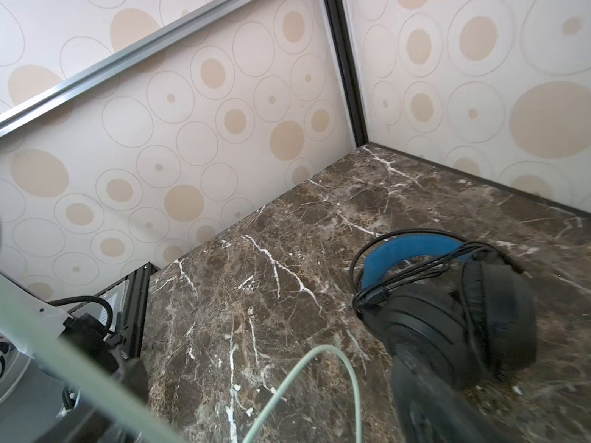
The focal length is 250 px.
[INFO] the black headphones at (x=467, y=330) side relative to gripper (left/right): right
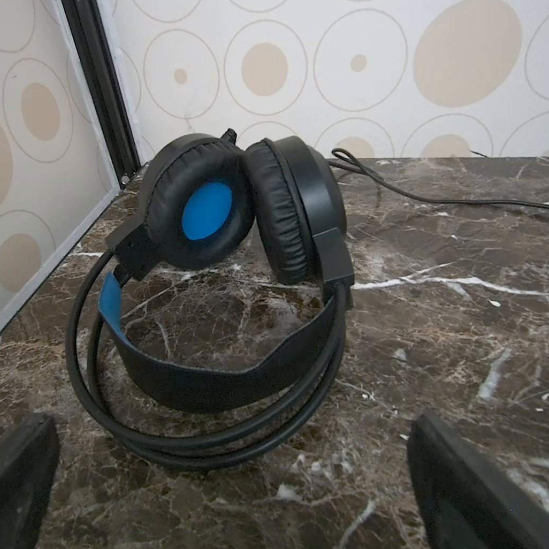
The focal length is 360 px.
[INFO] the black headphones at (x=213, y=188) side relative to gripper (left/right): left
